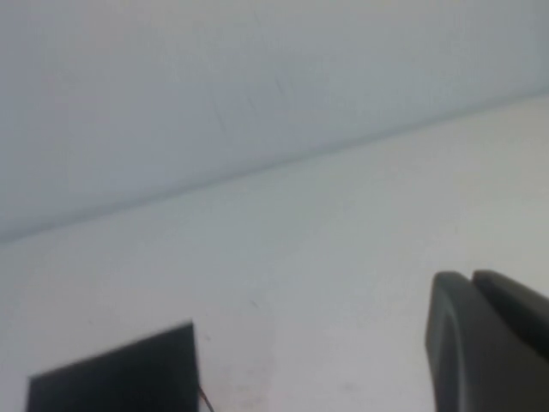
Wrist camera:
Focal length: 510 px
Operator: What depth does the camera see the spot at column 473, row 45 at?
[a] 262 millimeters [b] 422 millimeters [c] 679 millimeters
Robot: c
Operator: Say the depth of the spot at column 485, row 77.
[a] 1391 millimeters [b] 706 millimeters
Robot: b
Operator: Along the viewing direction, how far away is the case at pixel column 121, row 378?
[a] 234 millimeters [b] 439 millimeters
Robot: b
